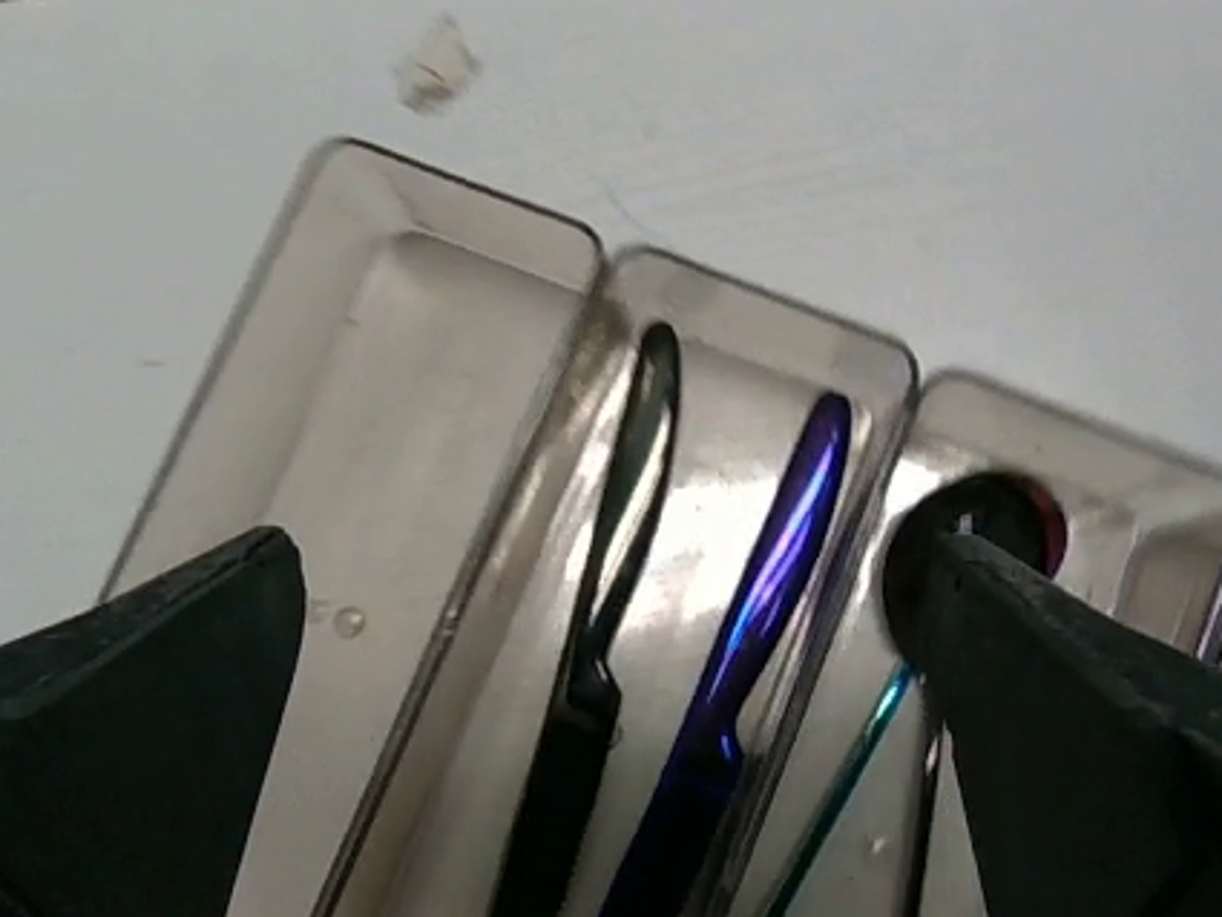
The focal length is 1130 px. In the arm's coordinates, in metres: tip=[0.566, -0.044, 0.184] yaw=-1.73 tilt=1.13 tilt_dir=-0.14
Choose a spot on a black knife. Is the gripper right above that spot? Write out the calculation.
Black knife: pixel (619, 510)
Where the gripper would land: (656, 635)
Offset right in the picture: about -0.010 m
Offset up in the picture: about 0.034 m
Picture right, in the arm's axes = (cos(yaw), sin(yaw)) = (cos(-1.73), sin(-1.73)) = (-0.159, -0.987)
Picture up, in the arm's axes = (-sin(yaw), cos(yaw)) = (0.987, -0.159)
Move = offset right * picture right + offset up * picture up = -0.010 * (-0.159, -0.987) + 0.034 * (0.987, -0.159) = (0.035, 0.004) m
Goal = tip + move = (0.566, -0.044) + (0.035, 0.004) = (0.601, -0.040) m
Distance to move = sqrt(0.035^2 + 0.004^2) = 0.035 m
Lined up (within 0.02 m)? 0.035 >= 0.02, so no
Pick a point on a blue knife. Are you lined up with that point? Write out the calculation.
Blue knife: pixel (731, 737)
Where the gripper would land: (656, 635)
Offset right in the picture: about 0.021 m
Offset up in the picture: about -0.027 m
Picture right, in the arm's axes = (cos(yaw), sin(yaw)) = (cos(-1.73), sin(-1.73)) = (-0.159, -0.987)
Picture up, in the arm's axes = (-sin(yaw), cos(yaw)) = (0.987, -0.159)
Move = offset right * picture right + offset up * picture up = 0.021 * (-0.159, -0.987) + (-0.027) * (0.987, -0.159) = (-0.030, -0.016) m
Goal = tip + move = (0.566, -0.044) + (-0.030, -0.016) = (0.536, -0.060) m
Distance to move = sqrt((-0.030)^2 + (-0.016)^2) = 0.034 m
Lined up (within 0.02 m)? 0.034 >= 0.02, so no
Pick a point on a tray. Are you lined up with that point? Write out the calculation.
Tray: pixel (392, 173)
Where the gripper would land: (656, 635)
Offset right in the picture: about -0.068 m
Offset up in the picture: about 0.116 m
Picture right, in the arm's axes = (cos(yaw), sin(yaw)) = (cos(-1.73), sin(-1.73)) = (-0.159, -0.987)
Picture up, in the arm's axes = (-sin(yaw), cos(yaw)) = (0.987, -0.159)
Move = offset right * picture right + offset up * picture up = -0.068 * (-0.159, -0.987) + 0.116 * (0.987, -0.159) = (0.125, 0.049) m
Goal = tip + move = (0.566, -0.044) + (0.125, 0.049) = (0.691, 0.005) m
Distance to move = sqrt(0.125^2 + 0.049^2) = 0.134 m
Lined up (within 0.02 m)? 0.134 >= 0.02, so no
